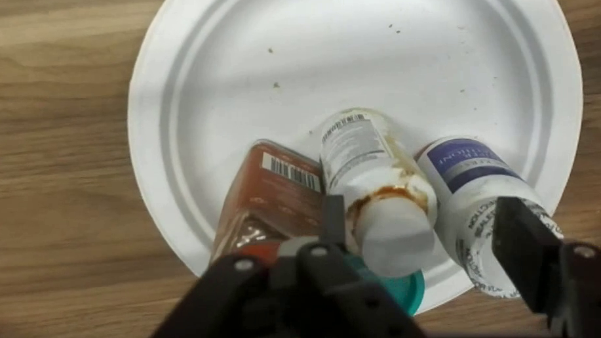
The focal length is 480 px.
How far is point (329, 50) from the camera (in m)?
0.23
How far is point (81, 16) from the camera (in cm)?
21.8
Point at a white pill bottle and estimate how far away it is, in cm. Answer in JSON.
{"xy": [371, 170], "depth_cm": 17.8}
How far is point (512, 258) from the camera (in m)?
0.15
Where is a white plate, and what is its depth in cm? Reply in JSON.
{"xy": [333, 15], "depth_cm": 22.5}
